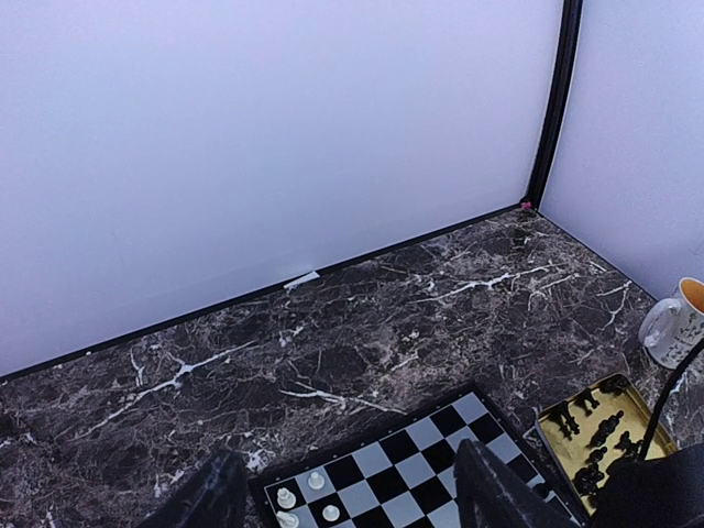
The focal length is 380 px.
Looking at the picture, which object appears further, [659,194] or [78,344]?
[659,194]

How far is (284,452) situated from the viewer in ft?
1.216

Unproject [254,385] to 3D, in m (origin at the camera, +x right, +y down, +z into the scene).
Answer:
(-0.108, 0.147, 0.439)

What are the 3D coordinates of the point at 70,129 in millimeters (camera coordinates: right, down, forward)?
(-307, -154, 331)

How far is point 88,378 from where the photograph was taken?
427 mm

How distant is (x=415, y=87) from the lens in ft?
1.710

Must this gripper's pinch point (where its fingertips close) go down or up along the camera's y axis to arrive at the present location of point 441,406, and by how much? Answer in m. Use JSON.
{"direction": "down", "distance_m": 0.105}

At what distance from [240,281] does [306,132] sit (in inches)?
9.63

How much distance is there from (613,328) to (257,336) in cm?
54.8

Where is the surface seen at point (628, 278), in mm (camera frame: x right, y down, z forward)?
(550, 26, 583)

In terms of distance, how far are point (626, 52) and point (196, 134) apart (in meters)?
0.757

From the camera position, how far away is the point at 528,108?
2.174 ft

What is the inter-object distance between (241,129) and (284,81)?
0.080 m

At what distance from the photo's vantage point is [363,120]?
51.6 cm

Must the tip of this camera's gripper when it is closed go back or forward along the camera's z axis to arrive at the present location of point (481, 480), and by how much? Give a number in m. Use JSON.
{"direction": "back", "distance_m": 0.023}

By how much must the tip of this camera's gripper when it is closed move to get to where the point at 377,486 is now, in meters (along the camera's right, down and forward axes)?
(0.032, 0.163, 0.234)

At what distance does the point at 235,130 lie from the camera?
17.22 inches

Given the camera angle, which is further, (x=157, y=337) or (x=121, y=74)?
(x=157, y=337)

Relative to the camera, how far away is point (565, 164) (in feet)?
2.372

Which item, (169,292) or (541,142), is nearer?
(169,292)

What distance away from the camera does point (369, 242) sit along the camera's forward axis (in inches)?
25.85

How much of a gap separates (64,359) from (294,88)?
526 mm

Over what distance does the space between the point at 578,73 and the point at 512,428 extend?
69.9 cm

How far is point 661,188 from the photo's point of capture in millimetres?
525

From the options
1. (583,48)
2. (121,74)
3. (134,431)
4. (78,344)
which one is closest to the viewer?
(121,74)

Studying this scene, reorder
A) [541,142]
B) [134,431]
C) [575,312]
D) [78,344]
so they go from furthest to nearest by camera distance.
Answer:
[541,142]
[575,312]
[78,344]
[134,431]

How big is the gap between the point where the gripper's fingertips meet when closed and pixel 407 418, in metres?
0.324
